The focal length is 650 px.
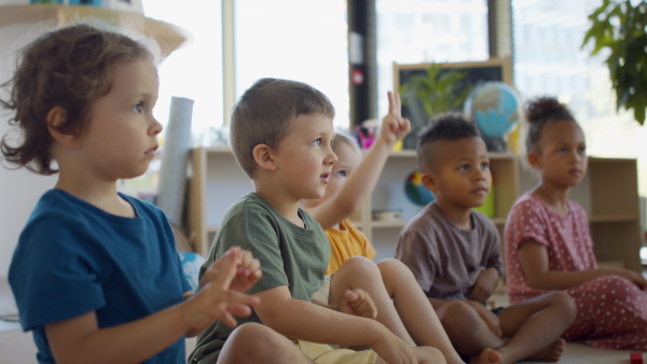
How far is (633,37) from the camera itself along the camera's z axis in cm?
194

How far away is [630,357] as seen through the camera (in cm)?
153

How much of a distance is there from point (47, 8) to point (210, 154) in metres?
1.33

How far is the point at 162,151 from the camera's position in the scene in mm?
2924

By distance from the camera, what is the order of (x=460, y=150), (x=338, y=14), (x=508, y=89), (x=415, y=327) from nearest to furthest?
1. (x=415, y=327)
2. (x=460, y=150)
3. (x=508, y=89)
4. (x=338, y=14)

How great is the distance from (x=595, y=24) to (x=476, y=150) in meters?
0.70

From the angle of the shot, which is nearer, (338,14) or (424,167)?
(424,167)

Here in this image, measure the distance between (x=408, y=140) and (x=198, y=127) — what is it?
1064 millimetres

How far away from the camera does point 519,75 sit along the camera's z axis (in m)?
3.92

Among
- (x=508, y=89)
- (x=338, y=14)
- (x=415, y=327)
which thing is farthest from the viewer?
(x=338, y=14)

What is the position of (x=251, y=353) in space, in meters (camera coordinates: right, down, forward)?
(-0.10, 0.24, 0.91)

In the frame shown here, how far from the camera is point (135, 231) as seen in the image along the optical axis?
0.83 m

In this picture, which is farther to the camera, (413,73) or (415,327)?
(413,73)

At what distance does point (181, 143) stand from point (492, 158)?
5.12ft

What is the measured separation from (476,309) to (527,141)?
786 millimetres

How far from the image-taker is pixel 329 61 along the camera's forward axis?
3953 millimetres

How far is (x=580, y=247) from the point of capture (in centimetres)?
201

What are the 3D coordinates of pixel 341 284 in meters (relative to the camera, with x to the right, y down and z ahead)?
(0.03, 0.19, 1.20)

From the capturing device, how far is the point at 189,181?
298 centimetres

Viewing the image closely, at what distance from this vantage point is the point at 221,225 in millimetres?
1063

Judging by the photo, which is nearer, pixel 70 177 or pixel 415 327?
pixel 70 177

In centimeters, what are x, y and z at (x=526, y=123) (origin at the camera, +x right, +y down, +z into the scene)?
(68, -20, 217)

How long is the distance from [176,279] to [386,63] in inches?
128
